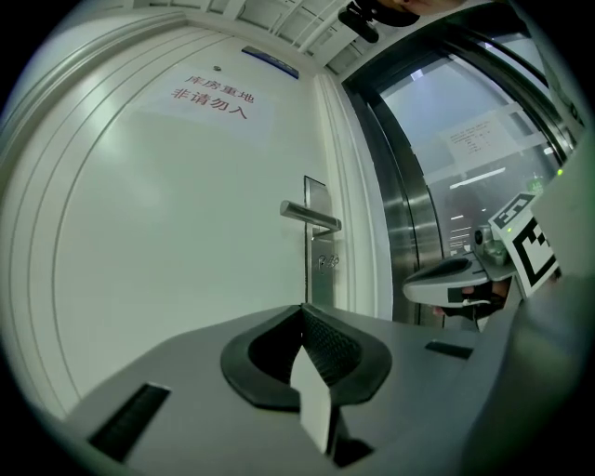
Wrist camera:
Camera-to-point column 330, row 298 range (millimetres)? roughly 280 mm
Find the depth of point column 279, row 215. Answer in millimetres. roughly 257 mm
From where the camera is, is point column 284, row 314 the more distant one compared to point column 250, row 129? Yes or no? no
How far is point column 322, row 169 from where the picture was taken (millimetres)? roughly 360 mm
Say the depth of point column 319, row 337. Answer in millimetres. roughly 80 mm
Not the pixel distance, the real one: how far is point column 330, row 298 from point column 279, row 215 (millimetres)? roughly 203 mm
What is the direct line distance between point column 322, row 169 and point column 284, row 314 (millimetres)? roughly 367 mm
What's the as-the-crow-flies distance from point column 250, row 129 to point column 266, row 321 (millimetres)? roughly 341 mm
